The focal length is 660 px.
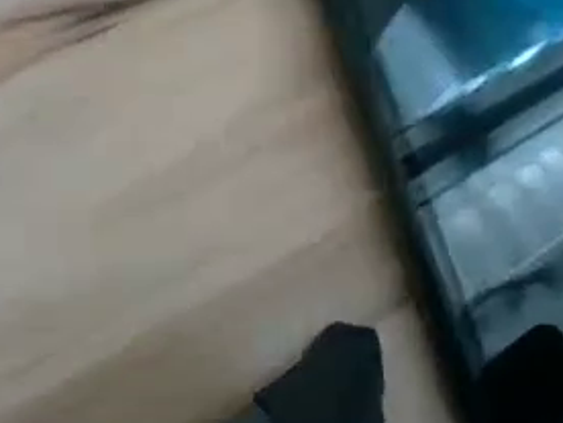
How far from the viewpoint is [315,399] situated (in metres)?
0.074

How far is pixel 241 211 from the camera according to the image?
10.5 centimetres

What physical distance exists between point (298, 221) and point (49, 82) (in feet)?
0.136

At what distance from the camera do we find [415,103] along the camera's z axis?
10.7cm

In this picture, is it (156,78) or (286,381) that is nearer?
(286,381)

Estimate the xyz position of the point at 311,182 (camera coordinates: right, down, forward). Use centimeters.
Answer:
(0.5, -0.5, 10.8)

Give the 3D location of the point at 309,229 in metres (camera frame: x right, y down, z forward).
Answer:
(0.005, 0.003, 0.105)

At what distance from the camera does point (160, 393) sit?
94 millimetres

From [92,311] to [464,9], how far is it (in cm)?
7.7

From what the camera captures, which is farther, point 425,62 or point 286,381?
point 425,62

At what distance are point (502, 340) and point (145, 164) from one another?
0.060 m

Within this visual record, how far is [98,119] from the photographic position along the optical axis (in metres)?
0.106

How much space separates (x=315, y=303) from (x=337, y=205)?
17mm

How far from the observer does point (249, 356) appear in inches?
3.84

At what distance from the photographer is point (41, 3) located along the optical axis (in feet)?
0.361

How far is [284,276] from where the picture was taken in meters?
0.102

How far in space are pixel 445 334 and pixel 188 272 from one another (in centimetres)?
3.9

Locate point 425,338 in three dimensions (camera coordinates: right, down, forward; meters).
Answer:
(0.023, 0.020, 0.102)

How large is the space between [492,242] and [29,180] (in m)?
0.068

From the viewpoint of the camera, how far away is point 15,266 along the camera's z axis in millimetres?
97

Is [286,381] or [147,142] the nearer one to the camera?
[286,381]
